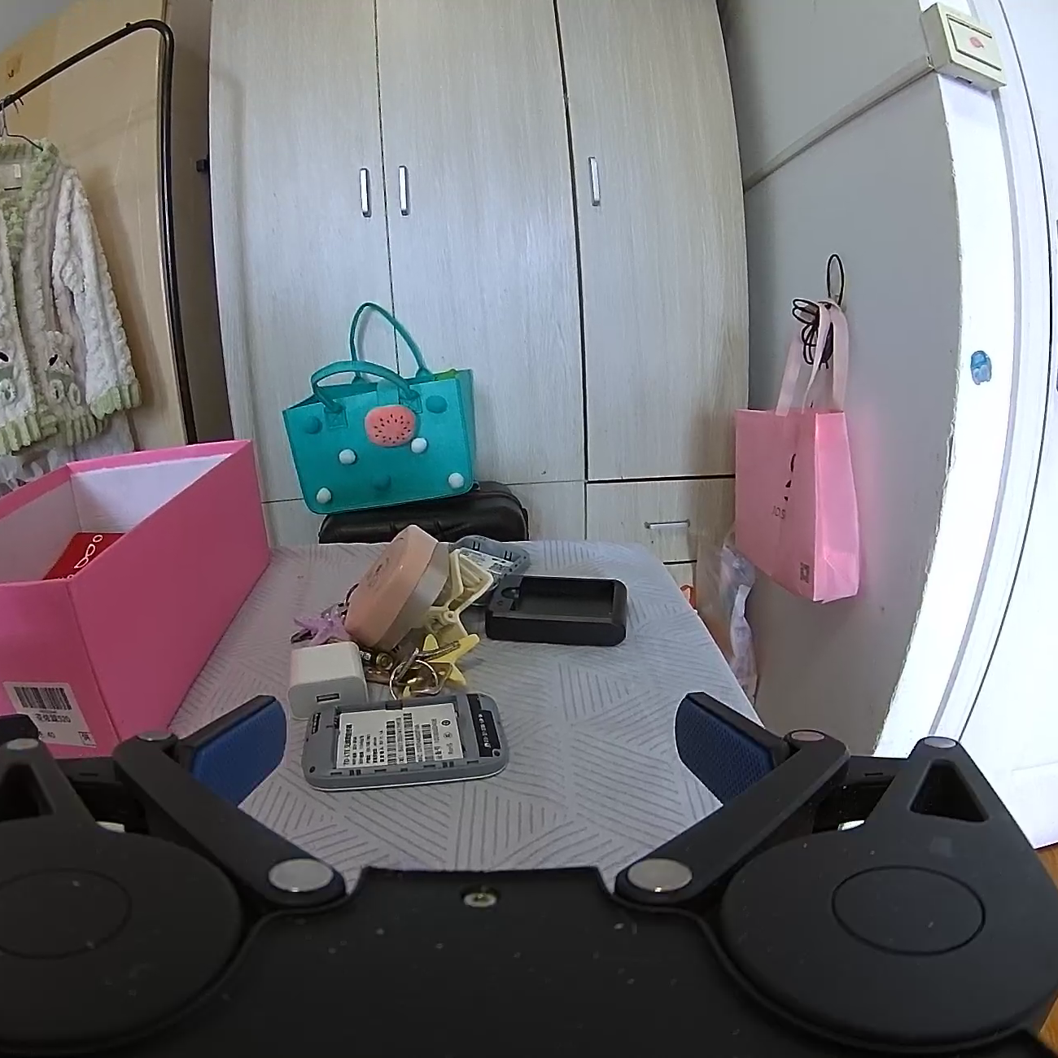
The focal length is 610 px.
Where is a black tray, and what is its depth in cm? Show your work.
Position in the image: (560, 611)
Edges: (483, 605), (626, 614)
Span in pixels = sqrt((626 - 483)**2 + (614 - 605)**2) = 143 px
Physical span ~ 9.5 cm
Depth = focal length * physical span / span in pixels = 610 * 9.5 / 143 = 40.5 cm
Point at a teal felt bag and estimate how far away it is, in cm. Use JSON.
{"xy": [381, 444], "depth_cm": 99.1}
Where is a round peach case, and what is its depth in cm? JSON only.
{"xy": [393, 595], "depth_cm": 36.5}
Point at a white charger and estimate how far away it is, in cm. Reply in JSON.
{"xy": [328, 680], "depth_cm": 32.3}
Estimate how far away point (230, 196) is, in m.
0.984
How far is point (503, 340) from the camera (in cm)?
111.1
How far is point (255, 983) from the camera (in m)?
0.041
